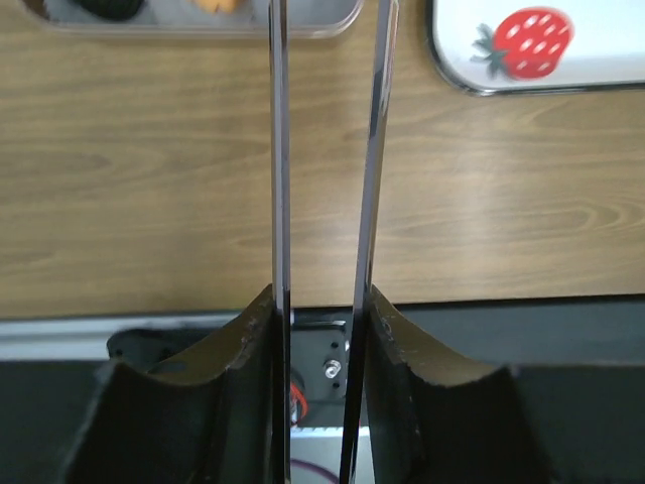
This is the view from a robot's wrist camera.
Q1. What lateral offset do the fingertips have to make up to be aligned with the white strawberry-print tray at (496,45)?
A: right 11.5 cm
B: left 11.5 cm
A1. A: right 11.5 cm

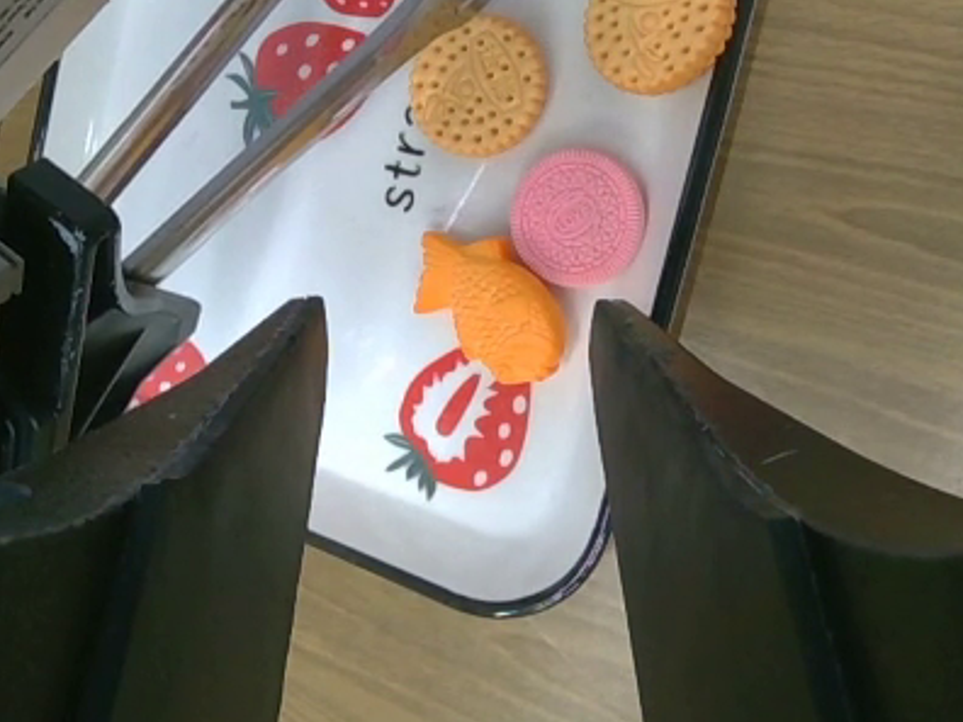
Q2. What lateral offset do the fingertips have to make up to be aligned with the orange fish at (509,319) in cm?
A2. right 1.9 cm

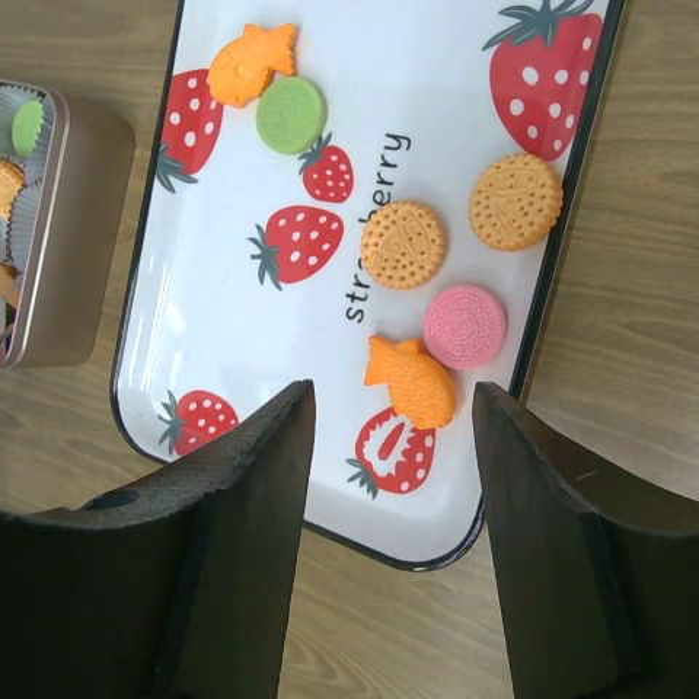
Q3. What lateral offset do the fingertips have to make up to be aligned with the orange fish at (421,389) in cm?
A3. right 1.7 cm

